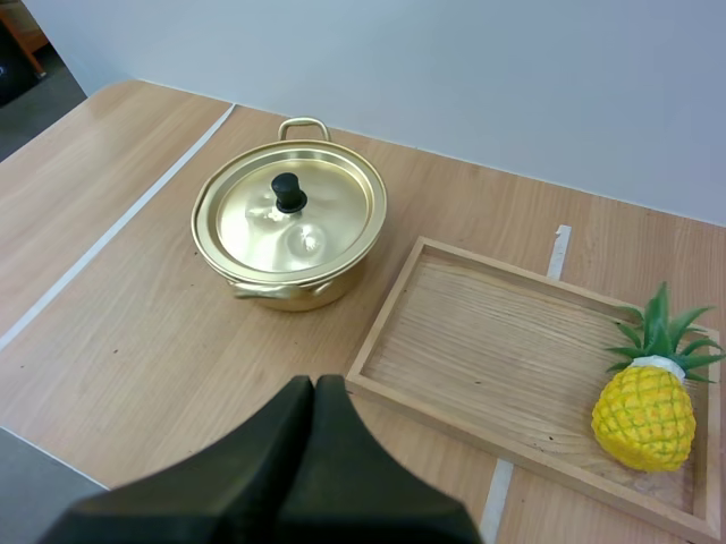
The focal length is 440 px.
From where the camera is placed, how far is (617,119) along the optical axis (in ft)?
1.32

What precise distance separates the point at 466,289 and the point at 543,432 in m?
0.14

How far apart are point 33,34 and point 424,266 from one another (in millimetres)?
2515

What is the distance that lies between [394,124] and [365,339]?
0.28 metres

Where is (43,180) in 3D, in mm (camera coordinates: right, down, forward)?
(-398, -117, 534)

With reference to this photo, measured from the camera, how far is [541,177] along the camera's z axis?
49.0 centimetres

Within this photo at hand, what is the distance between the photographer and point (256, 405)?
0.36 meters

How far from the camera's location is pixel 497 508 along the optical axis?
0.31m

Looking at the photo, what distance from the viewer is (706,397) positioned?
32.3cm

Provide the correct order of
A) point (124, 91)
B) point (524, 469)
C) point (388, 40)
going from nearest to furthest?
point (524, 469) < point (388, 40) < point (124, 91)

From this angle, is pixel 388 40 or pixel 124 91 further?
pixel 124 91

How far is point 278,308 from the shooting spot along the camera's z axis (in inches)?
15.59

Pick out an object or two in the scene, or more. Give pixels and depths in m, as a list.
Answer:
- black knob (288, 193): 0.359 m
- shallow rectangular wooden tray (489, 353): 0.366 m
- small toy pineapple (642, 413): 0.276 m

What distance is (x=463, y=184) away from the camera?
494mm

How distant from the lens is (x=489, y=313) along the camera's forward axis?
38.7 cm

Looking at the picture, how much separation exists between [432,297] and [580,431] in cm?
15.7

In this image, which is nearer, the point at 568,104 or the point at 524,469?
the point at 524,469

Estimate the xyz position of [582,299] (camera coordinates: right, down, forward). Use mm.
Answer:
(186, 21, 379)
